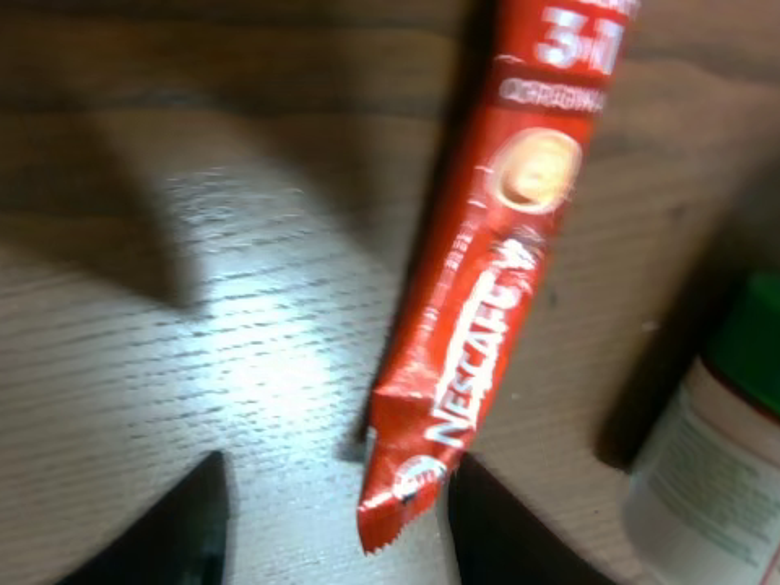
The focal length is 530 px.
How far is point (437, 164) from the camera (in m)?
0.111
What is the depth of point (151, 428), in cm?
12.4
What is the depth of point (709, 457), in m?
0.135
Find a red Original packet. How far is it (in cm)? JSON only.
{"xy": [515, 168], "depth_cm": 10.1}
